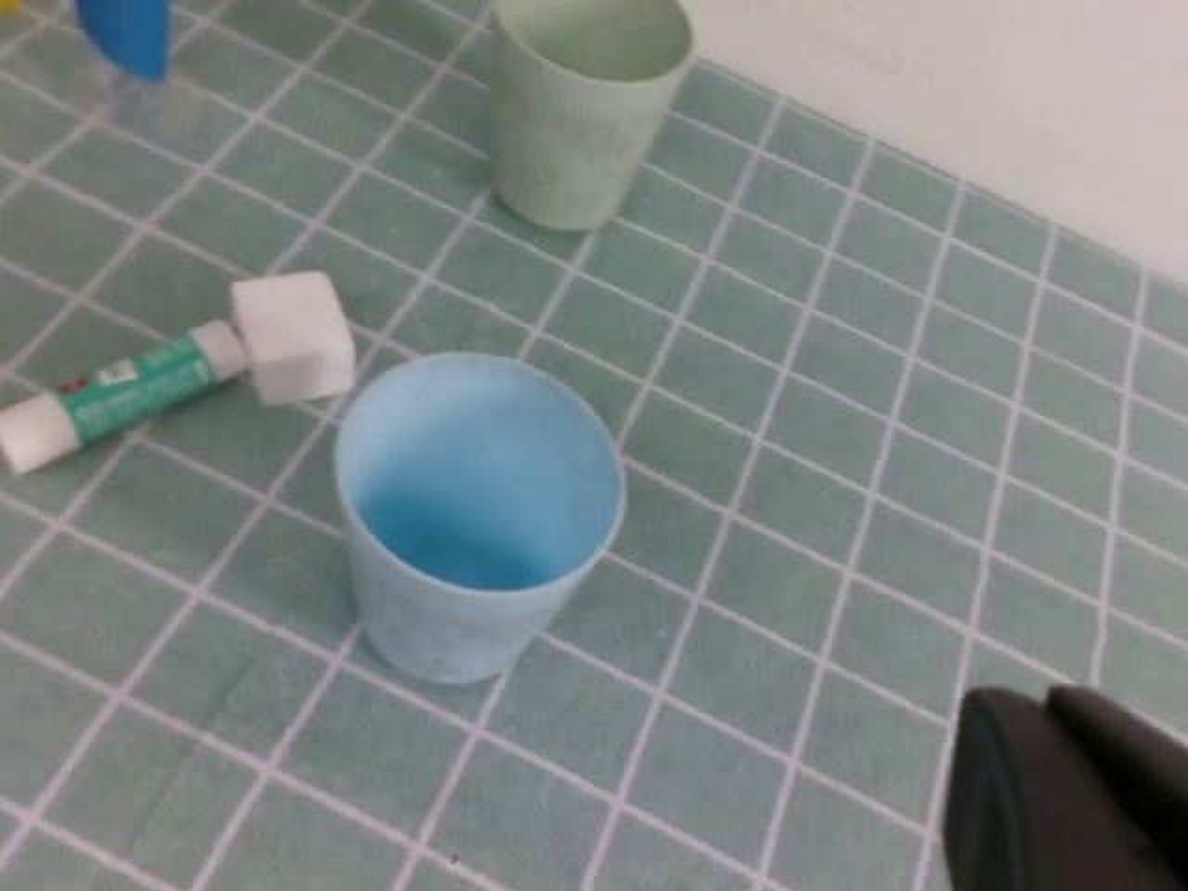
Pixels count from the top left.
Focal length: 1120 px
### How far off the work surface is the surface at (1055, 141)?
3.7 cm.

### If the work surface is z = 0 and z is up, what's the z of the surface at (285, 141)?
0.0 cm.

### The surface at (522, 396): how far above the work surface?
8.0 cm.

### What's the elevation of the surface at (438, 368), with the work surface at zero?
8.5 cm.

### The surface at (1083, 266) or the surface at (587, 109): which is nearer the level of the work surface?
The surface at (1083, 266).

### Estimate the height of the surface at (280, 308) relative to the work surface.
3.0 cm.

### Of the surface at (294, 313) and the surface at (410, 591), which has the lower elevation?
The surface at (294, 313).

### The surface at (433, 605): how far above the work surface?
7.5 cm.

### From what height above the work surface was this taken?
33.9 cm.

